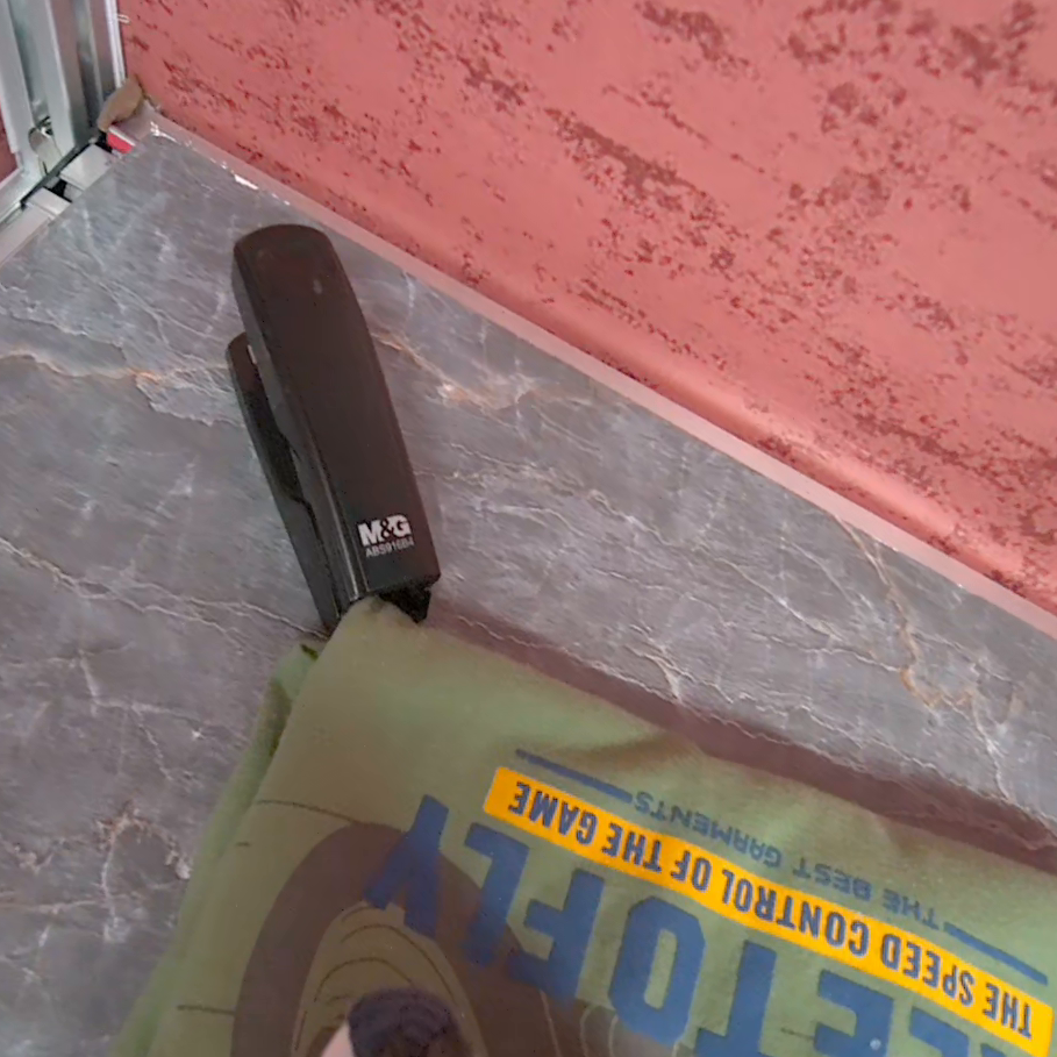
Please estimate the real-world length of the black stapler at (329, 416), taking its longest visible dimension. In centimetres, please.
10.0 cm
